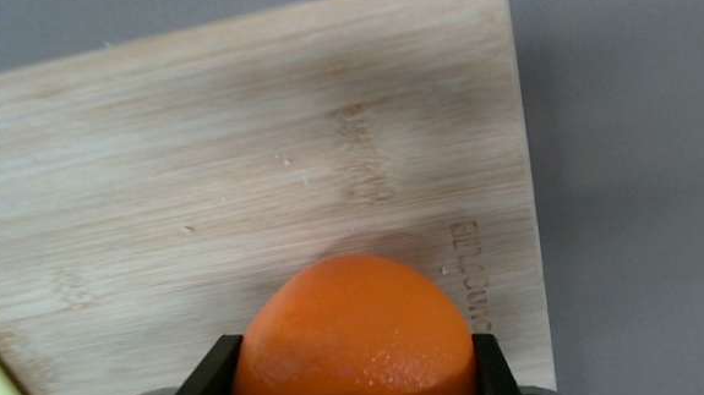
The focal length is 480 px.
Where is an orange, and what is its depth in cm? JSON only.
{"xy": [356, 368], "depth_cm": 12.0}
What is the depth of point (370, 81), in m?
0.153
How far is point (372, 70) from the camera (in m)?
0.152
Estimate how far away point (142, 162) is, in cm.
16.3
